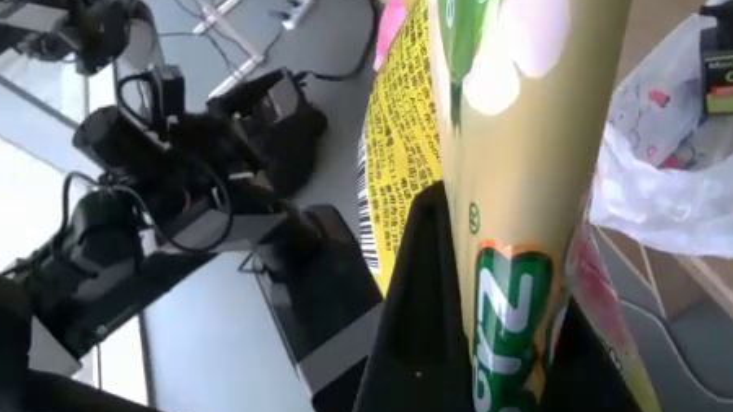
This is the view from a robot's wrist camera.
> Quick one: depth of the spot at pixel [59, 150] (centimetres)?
276.3 centimetres
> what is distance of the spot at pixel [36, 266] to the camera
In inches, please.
24.3 inches
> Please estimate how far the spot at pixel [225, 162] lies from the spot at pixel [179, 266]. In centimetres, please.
14.5 centimetres
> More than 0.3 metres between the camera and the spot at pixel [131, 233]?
Yes
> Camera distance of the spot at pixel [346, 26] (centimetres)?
229.2 centimetres
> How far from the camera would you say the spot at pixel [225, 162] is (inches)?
24.4 inches
